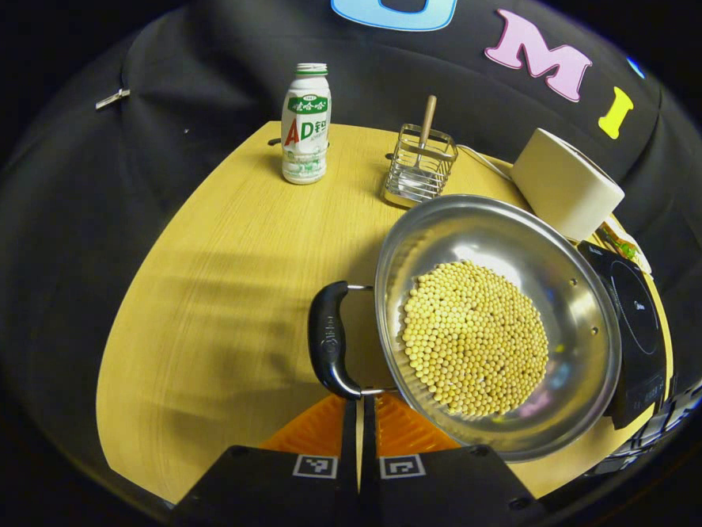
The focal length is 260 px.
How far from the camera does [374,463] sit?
0.060 meters

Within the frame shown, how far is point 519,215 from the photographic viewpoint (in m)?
0.240

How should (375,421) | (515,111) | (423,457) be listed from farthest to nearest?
(515,111) > (375,421) > (423,457)

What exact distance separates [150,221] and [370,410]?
775 millimetres

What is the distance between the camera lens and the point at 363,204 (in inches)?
12.72

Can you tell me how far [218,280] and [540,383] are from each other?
0.344 meters

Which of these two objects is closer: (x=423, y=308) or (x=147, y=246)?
(x=423, y=308)

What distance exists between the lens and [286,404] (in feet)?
0.521

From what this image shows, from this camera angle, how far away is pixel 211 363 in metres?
0.168

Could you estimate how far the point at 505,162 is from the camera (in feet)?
1.750

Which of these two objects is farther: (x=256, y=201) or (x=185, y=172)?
(x=185, y=172)

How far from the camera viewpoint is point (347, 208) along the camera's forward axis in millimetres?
312

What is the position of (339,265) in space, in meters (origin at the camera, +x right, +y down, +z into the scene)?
(-0.012, 0.002, 0.253)

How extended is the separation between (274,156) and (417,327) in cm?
37.3

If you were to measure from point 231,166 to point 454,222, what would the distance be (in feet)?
1.137

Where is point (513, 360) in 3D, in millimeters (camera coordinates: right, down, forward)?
(157, 106, 192)

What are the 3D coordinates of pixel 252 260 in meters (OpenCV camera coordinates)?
(-0.099, -0.004, 0.241)

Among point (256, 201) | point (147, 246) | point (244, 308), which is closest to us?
point (244, 308)

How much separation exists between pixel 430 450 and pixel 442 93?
72.8 centimetres

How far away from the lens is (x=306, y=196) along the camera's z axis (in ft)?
1.042

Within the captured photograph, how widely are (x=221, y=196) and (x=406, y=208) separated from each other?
252 mm

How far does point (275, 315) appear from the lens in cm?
20.7

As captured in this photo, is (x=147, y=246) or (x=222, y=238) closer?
(x=222, y=238)
